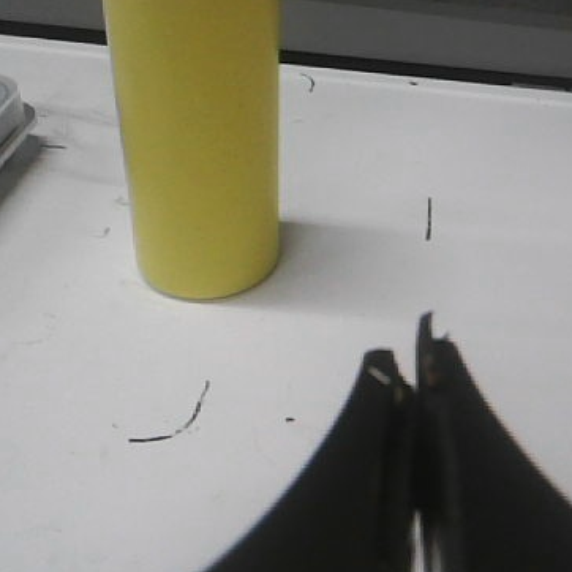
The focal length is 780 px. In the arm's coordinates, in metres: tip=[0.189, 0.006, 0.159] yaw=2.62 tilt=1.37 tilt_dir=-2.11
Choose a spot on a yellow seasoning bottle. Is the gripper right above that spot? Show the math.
Yellow seasoning bottle: at (198, 100)
Where the gripper would land: below the image
Error right in the image ≈ -0.074 m
Error up in the image ≈ 0.173 m
Image right, in the arm's axes = (cos(yaw), sin(yaw)) = (cos(2.62), sin(2.62)) = (-0.867, 0.498)
Image up, in the arm's axes = (-sin(yaw), cos(yaw)) = (-0.498, -0.867)
Move = error right × image right + error up × image up = -0.074 × (-0.867, 0.498) + 0.173 × (-0.498, -0.867) = (-0.022, -0.187) m
New position = tip + move = (0.189, 0.006) + (-0.022, -0.187) = (0.167, -0.181) m
Distance to move = √((-0.022)² + (-0.187)²) = 0.188 m
Lined up (within 0.02 m)? 0.188 ≥ 0.02, so no
